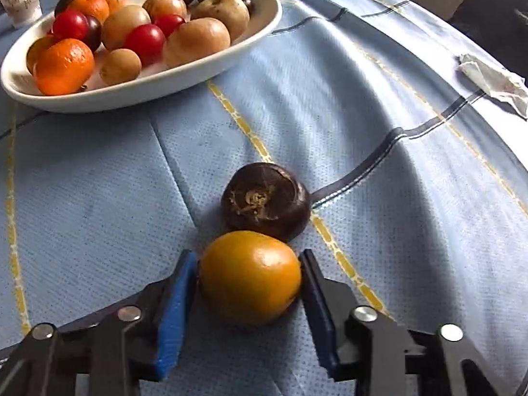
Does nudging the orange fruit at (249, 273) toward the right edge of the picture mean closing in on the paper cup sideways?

No.

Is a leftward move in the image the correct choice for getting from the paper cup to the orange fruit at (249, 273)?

No.

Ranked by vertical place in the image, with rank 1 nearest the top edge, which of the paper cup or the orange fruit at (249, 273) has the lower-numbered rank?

The paper cup.

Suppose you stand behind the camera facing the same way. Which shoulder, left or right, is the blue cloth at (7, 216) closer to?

Left.

